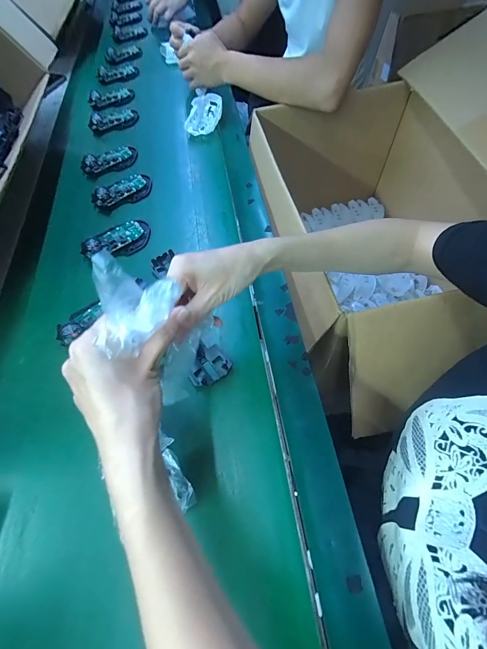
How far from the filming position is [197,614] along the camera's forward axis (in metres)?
0.151

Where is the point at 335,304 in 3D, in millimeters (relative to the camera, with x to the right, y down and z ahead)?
(112, -25, 344)

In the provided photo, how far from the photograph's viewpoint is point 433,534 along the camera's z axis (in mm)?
188

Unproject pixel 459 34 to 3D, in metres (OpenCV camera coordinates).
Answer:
(0.420, -0.564, 0.550)

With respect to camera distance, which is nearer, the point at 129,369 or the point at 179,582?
the point at 179,582

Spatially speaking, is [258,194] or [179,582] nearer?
[179,582]

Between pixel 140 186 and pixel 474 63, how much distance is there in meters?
0.767

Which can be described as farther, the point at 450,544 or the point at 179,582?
the point at 450,544

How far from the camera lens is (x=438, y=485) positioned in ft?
0.669

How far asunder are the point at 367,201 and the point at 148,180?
60.9cm

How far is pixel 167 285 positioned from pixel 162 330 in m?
0.043

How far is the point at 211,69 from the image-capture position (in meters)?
0.608

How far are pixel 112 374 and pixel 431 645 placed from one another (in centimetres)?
25.2

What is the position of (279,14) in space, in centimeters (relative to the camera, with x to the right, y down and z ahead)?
(8.7, -74.7, 68.1)

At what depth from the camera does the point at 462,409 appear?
0.208m

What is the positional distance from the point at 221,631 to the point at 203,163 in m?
0.651

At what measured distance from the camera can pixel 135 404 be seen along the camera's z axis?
18.6 cm

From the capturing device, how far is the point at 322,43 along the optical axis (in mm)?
644

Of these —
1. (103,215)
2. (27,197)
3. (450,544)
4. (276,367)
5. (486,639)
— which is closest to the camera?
(486,639)

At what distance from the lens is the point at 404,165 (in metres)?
0.720

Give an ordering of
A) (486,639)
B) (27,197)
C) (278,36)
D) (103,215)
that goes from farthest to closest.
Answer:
(278,36) → (27,197) → (103,215) → (486,639)

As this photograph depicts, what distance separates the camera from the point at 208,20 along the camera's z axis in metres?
0.944

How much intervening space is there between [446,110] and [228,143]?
1.878 feet
